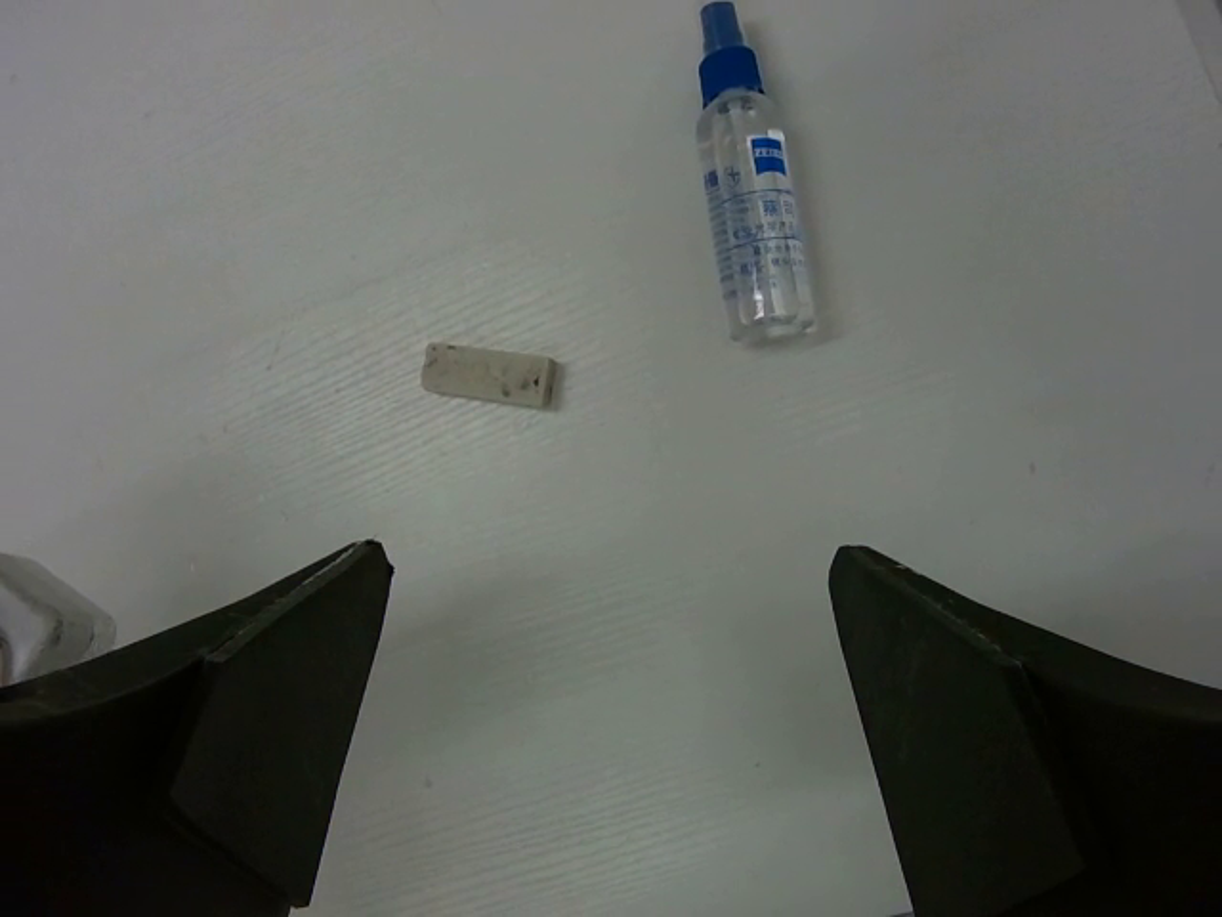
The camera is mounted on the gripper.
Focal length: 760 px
Edge to edge, the off-white eraser spans 2.0 cm.
The off-white eraser sits 30.5 cm from the camera.
Physically, the off-white eraser is about 5.5 cm in length.
